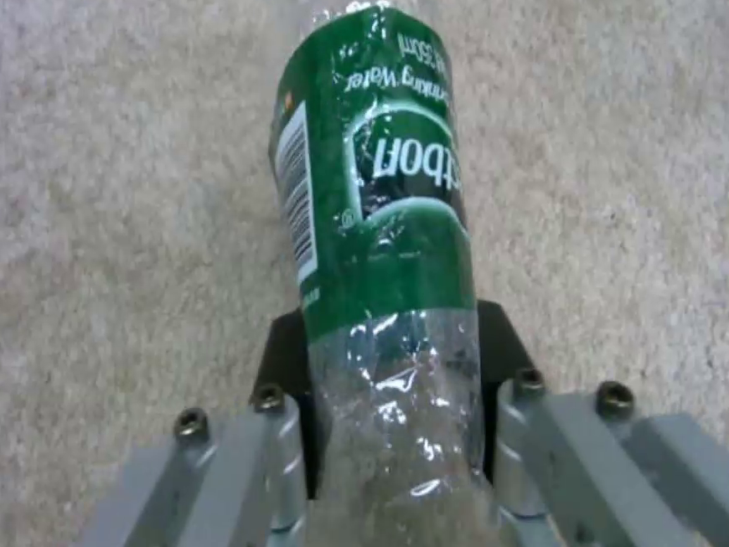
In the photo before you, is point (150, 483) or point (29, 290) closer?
point (150, 483)

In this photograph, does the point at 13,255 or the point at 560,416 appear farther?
the point at 13,255

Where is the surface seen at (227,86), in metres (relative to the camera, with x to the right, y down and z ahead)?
(-0.051, -0.052, 0.150)

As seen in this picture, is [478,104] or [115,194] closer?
[115,194]

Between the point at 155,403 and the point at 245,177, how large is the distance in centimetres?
6.2

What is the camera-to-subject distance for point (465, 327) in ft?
0.30

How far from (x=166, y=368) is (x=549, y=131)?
15.8cm

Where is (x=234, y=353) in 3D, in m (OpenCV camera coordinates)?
(-0.040, 0.019, 0.127)

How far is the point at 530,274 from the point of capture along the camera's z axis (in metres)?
0.15

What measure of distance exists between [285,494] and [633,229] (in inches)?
6.09

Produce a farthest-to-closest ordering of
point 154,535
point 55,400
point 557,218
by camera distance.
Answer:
point 557,218 > point 55,400 > point 154,535

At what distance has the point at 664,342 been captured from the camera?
155 millimetres

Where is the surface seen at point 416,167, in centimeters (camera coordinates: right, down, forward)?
(1.1, -1.7, 8.7)

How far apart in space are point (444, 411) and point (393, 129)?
0.04 meters

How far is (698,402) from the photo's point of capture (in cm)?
15.1

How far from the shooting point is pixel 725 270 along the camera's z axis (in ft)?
0.55

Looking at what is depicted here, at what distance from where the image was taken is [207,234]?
13.5cm

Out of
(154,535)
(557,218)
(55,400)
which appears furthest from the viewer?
(557,218)

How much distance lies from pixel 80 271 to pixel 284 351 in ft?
0.24

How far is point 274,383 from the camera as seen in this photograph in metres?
0.09

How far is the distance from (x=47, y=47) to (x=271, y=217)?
93 millimetres

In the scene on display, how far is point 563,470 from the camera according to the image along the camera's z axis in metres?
0.07

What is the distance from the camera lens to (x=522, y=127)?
0.557 feet
